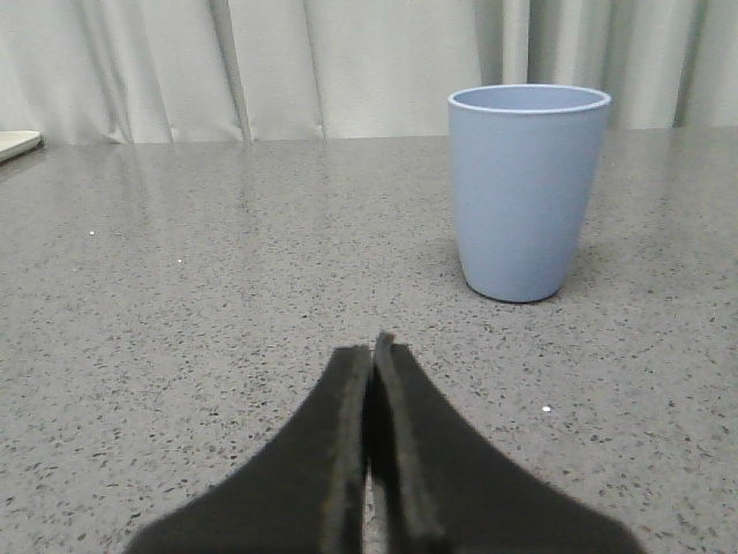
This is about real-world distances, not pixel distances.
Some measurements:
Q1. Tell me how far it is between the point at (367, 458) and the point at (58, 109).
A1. roughly 71.0 centimetres

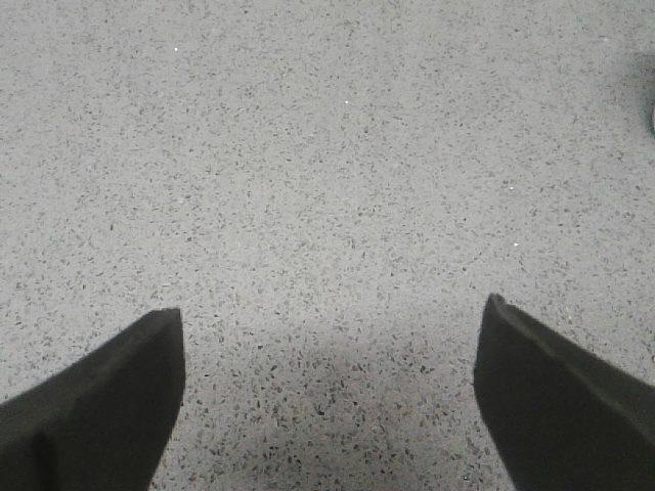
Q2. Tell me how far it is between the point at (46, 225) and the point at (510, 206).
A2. roughly 28.0 centimetres

